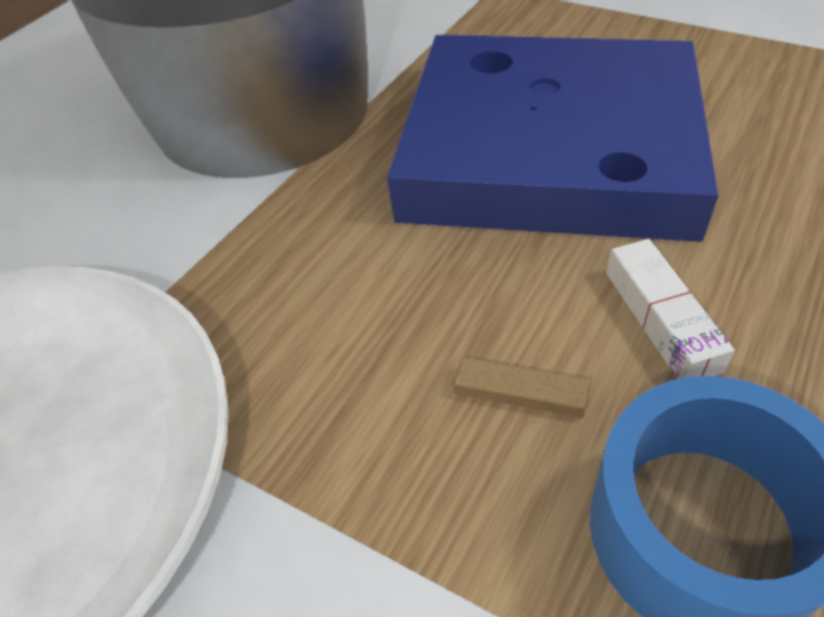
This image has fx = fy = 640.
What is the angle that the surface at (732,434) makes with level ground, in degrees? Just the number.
90
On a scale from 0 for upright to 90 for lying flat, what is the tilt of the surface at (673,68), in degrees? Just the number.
90
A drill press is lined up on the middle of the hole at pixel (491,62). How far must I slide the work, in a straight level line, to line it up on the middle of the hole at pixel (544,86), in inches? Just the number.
2.0
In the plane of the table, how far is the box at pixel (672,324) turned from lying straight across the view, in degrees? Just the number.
74
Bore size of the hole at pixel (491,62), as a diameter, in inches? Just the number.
1.2
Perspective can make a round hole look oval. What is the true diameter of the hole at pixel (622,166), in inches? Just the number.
1.2
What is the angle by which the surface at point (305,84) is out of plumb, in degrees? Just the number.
5
